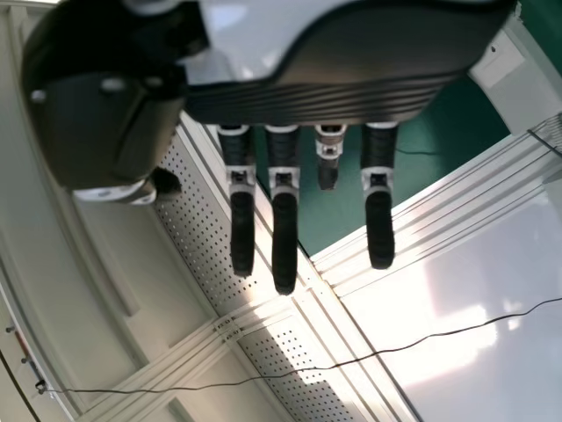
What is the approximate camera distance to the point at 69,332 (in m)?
0.522

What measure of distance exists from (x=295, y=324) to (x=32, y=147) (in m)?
0.738

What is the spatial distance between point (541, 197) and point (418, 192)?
224 mm

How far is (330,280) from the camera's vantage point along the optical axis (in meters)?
0.698

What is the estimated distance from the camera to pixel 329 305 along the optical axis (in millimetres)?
700

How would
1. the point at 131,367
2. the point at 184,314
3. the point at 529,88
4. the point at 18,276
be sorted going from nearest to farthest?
the point at 529,88 → the point at 18,276 → the point at 131,367 → the point at 184,314

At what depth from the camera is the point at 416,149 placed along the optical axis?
0.567 metres

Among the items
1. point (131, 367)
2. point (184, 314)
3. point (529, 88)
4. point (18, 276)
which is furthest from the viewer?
point (184, 314)

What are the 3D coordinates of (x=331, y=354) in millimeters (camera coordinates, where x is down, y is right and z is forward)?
(331, 74, 719)

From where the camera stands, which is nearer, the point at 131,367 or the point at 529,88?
the point at 529,88

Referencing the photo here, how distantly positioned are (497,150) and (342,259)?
36.5 cm

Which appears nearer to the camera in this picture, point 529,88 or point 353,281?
point 529,88

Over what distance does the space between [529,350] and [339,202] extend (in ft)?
1.627

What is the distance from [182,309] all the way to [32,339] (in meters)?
0.377

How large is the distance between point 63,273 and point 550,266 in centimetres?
93.5

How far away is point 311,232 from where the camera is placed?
0.696m

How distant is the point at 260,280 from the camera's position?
2.495 ft

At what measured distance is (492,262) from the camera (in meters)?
0.546

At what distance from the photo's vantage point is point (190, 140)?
774 mm

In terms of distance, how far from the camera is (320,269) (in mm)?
704

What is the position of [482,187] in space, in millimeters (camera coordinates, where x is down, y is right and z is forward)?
(-41, 321, 531)

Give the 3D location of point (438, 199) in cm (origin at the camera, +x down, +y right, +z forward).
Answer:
(-2.1, 25.2, 57.1)

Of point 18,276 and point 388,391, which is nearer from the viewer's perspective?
point 18,276
